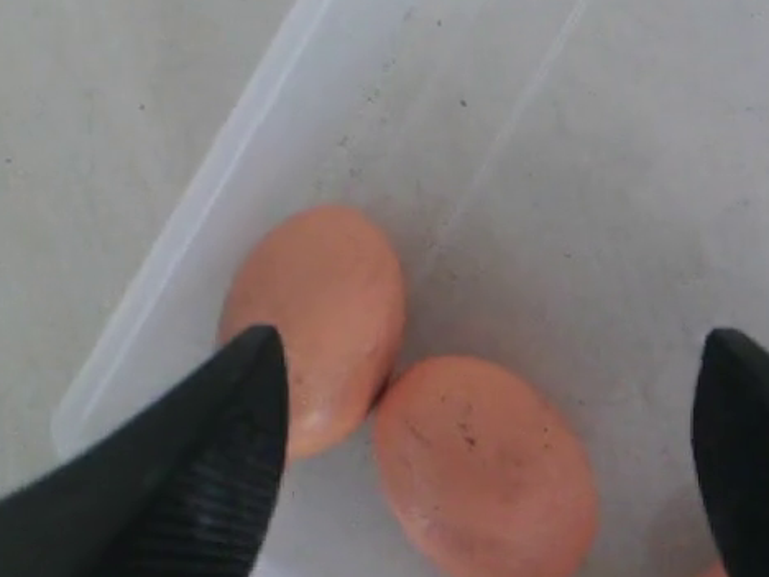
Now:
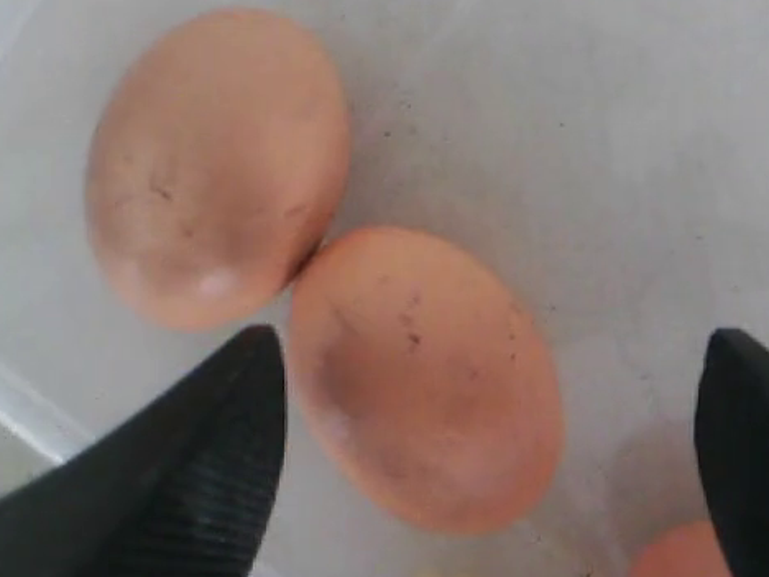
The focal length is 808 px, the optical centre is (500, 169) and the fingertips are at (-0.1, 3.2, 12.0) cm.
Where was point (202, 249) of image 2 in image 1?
[309, 391]
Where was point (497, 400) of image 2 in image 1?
[539, 481]
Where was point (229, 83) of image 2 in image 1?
[315, 264]
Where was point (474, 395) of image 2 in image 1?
[521, 479]
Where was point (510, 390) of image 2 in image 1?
[549, 472]
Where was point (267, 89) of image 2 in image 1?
[342, 265]
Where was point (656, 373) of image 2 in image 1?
[673, 445]
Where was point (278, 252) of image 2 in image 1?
[362, 387]
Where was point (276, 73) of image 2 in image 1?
[348, 252]
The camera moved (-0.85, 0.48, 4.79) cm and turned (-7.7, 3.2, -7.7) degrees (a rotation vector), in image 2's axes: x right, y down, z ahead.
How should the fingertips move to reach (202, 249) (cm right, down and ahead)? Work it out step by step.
In image 1: (309, 391)
Lens distortion: small
Without the rotation = (309, 391) rotated by (7.7, -3.2, 7.7) degrees = (245, 251)
Shift in x = 245 - 202 = 43 px
Pixels from centre = 245 - 500 = -255 px
Depth = (focal length · move right - pixels from centre · move ahead) / shift = (808 · (-0.85) - (-255) · 4.79) / 43 = (-686.8 - (-1221.45)) / 43 = 534.65 / 43 = 12.4 cm
Right of the camera = (x - centre x) · depth / focal length = (202 - 500) · 12.4 / 808 = -4.6 cm
Down from the camera = (y - centre y) · depth / focal length = (249 - 169) · 12.4 / 808 = 1.2 cm
Offset = (right, down, depth) - fingertips = (-4.6, 1.2, 12.4) - (-0.1, 3.2, 12.0) = (-4.5, -2.0, 0.4) cm
Would the fingertips close on that exact spot? maybe
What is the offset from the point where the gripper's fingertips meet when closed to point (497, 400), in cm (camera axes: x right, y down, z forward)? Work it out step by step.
In image 1: (539, 481)
Lens distortion: small
Without the rotation = (539, 481) rotated by (7.7, -3.2, 7.7) degrees = (460, 361)
Shift in y = 361 - 400 = -39 px
Pixels from centre = 361 - 169 = 192 px
Depth = (focal length · move down - pixels from centre · move ahead) / shift = (808 · 0.48 - 192 · 4.79) / (-39) = (387.84 - 919.68) / (-39) = -531.84 / (-39) = 13.6 cm
Right of the camera = (x - centre x) · depth / focal length = (497 - 500) · 13.6 / 808 = -0.1 cm
Down from the camera = (y - centre y) · depth / focal length = (400 - 169) · 13.6 / 808 = 3.9 cm
Offset = (right, down, depth) - fingertips = (-0.1, 3.9, 13.6) - (-0.1, 3.2, 12.0) = (0.0, 0.7, 1.6) cm
Would the fingertips close on that exact spot? maybe
